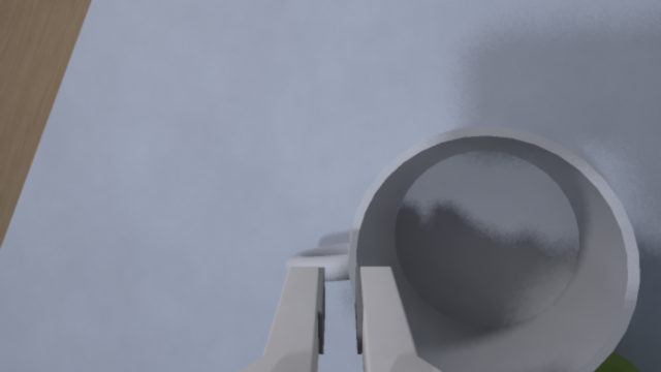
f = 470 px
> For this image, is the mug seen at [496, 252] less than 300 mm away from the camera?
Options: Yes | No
Yes
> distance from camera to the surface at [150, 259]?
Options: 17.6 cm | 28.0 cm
28.0 cm
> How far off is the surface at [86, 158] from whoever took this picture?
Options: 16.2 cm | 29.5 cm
29.5 cm
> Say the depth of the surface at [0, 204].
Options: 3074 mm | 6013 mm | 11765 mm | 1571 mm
1571 mm
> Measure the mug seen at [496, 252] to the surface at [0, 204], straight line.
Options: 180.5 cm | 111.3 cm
180.5 cm
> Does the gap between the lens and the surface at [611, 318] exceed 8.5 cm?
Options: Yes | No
Yes
